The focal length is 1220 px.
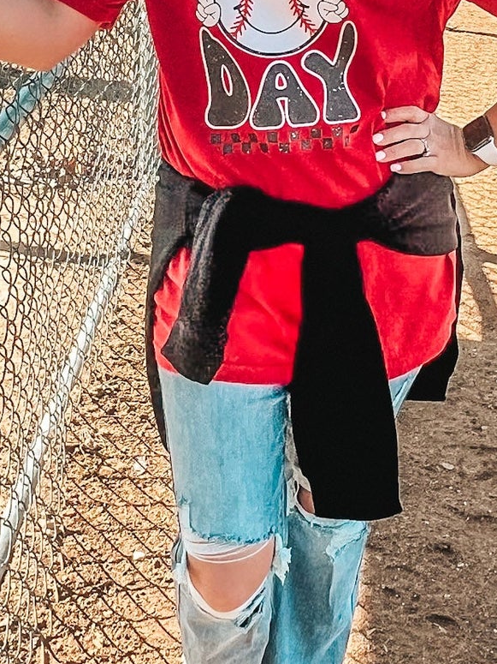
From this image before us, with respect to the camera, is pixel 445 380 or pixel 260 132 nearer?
pixel 260 132

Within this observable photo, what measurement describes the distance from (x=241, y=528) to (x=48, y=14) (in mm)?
794

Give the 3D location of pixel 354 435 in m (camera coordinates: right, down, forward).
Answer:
(0.15, 0.14, 1.73)

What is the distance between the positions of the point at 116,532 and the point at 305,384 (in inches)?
47.6

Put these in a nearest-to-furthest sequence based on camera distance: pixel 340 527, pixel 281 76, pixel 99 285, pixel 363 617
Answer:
pixel 281 76 → pixel 340 527 → pixel 363 617 → pixel 99 285

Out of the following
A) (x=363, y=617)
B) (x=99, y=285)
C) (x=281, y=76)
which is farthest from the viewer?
(x=99, y=285)

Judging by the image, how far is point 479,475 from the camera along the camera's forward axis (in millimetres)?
3068

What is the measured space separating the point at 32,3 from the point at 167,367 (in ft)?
1.82

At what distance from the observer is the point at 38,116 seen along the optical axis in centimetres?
243

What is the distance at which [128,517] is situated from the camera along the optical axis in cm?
286

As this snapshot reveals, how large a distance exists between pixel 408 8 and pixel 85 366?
5.92 feet

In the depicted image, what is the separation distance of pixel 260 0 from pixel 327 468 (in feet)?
2.19

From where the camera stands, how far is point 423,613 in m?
2.62

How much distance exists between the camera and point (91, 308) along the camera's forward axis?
3.20 m

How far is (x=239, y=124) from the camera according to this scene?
1.63 metres

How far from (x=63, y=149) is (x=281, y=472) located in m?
2.21

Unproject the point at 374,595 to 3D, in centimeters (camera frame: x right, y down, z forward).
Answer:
(27, 56, 267)

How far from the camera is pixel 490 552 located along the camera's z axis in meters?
2.80

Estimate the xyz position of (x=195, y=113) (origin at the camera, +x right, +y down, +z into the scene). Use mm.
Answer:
(-73, -300, 1659)

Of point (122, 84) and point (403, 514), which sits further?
point (122, 84)

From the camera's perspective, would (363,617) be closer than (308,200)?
No

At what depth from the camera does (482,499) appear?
2.98 m

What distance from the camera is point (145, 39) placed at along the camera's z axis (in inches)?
160
